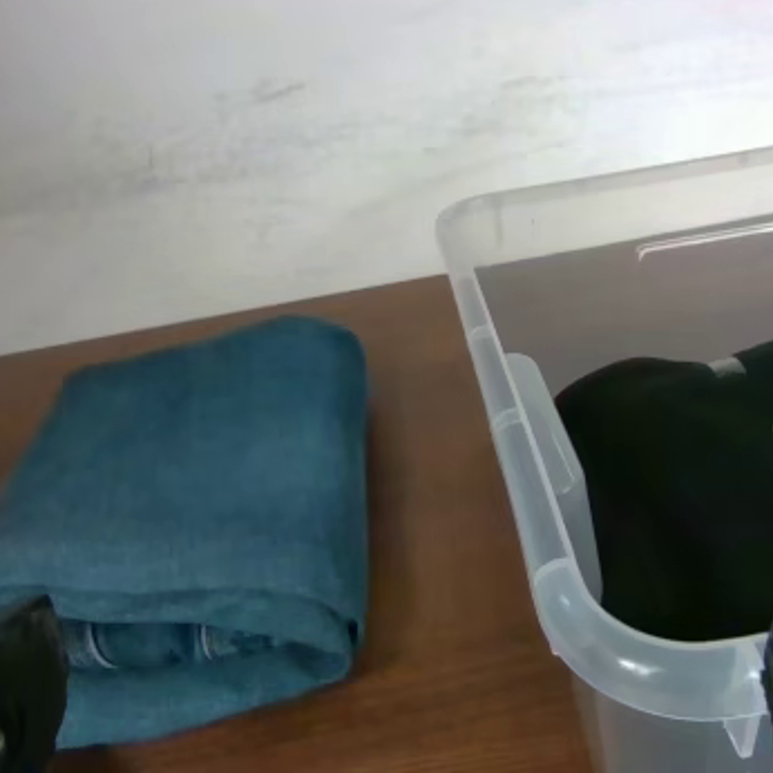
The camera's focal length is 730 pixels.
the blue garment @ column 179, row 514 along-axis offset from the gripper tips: 18.8 centimeters
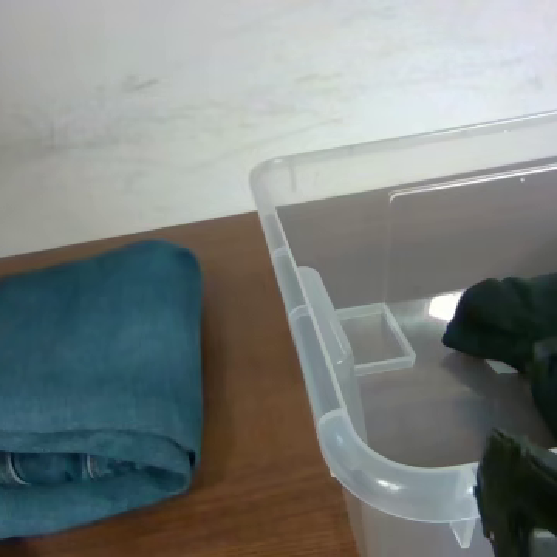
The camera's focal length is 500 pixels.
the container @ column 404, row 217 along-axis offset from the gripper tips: 28.5 centimeters
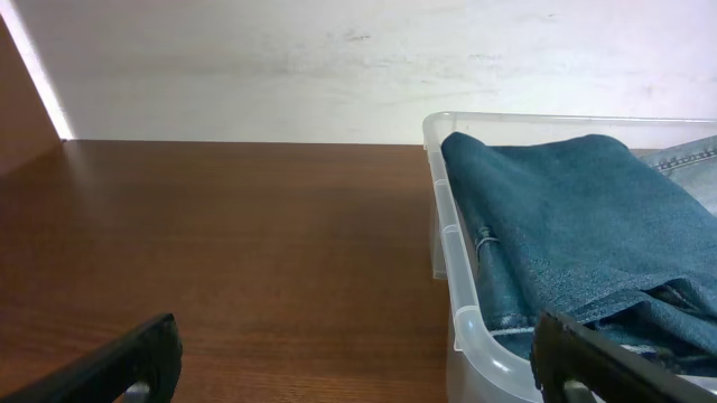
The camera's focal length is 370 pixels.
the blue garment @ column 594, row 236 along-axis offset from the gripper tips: 11.8 centimeters
